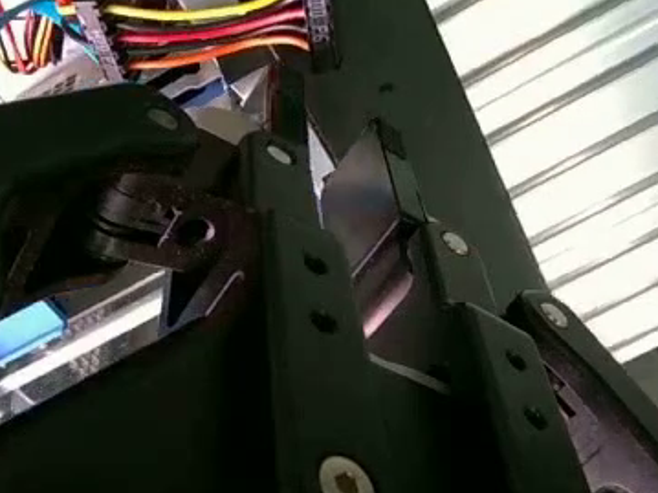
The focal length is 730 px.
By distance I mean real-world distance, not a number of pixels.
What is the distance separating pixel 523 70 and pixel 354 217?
27.2 centimetres

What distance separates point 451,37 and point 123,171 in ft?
0.968

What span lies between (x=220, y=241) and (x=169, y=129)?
0.062ft

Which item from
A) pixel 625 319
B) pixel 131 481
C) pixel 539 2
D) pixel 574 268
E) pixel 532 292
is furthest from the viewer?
pixel 625 319

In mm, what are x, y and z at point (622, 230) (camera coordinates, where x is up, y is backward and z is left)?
(11, -451, -176)

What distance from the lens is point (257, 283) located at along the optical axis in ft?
0.290

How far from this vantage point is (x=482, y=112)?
0.392 metres

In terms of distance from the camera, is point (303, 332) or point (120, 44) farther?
point (120, 44)

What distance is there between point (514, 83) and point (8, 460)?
363mm

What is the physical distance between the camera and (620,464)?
10.6 centimetres

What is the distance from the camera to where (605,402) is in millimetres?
110

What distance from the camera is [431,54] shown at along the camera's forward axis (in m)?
0.169

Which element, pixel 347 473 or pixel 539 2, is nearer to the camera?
pixel 347 473

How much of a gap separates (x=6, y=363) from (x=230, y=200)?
156 millimetres

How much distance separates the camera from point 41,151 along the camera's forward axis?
0.087m

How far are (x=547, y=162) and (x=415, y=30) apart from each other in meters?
0.271

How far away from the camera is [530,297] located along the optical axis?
4.97 inches

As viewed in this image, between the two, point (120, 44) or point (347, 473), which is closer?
point (347, 473)

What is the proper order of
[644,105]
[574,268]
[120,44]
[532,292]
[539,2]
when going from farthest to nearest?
[574,268]
[644,105]
[539,2]
[120,44]
[532,292]

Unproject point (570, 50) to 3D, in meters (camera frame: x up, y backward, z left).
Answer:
(0.102, -0.378, -0.125)

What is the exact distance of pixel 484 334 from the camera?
98mm

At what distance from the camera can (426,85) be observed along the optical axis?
0.174 meters

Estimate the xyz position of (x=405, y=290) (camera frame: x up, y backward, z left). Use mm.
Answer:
(-7, -117, -12)
